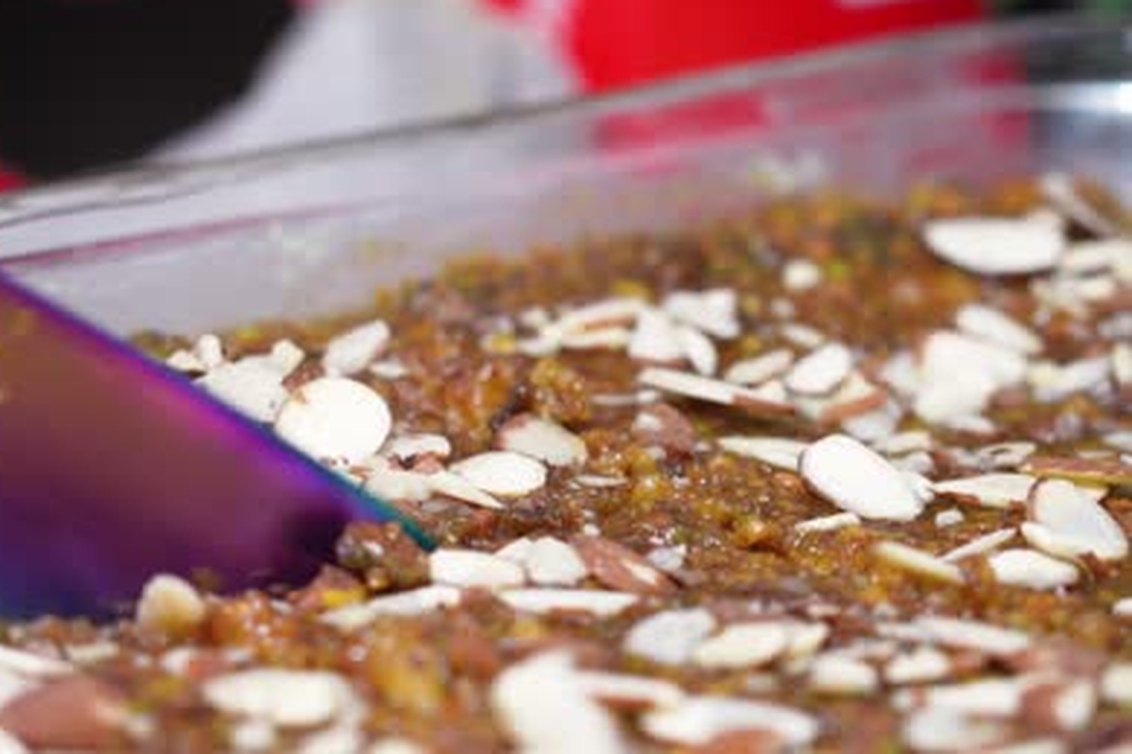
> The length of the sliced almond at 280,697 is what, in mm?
17mm.
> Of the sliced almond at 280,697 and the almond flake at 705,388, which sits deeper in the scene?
The almond flake.
